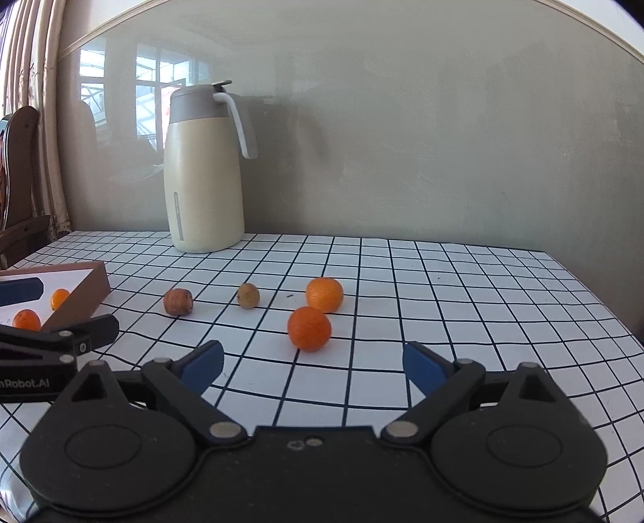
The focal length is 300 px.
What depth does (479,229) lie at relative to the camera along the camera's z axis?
503mm

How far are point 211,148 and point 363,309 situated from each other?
1.044 feet

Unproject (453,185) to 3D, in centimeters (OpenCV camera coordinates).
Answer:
(24.7, -15.9, 48.2)

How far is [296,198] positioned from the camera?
21.31 inches

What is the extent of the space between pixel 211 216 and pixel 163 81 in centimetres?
35.4

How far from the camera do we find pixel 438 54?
387 millimetres

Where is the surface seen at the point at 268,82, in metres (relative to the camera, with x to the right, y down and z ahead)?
(-0.083, -0.345, 0.459)

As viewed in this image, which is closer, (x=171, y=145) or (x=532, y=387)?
(x=532, y=387)

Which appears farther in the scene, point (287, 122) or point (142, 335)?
point (287, 122)

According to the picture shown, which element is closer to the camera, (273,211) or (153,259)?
(153,259)

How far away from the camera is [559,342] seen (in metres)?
0.238

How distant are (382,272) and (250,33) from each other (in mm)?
494

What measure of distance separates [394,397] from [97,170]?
2.635ft

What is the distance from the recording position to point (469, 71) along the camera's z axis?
388mm

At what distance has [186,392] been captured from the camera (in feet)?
0.227

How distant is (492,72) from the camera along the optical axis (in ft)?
1.241

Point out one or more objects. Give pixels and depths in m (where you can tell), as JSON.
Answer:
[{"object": "small yellow-brown fruit", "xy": [247, 296], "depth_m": 0.309}, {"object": "reddish-brown fruit", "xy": [178, 301], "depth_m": 0.293}, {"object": "wooden chair", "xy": [20, 181]}, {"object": "shallow brown-rimmed white tray", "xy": [76, 297], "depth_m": 0.262}]

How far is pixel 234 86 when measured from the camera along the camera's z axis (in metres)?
0.469
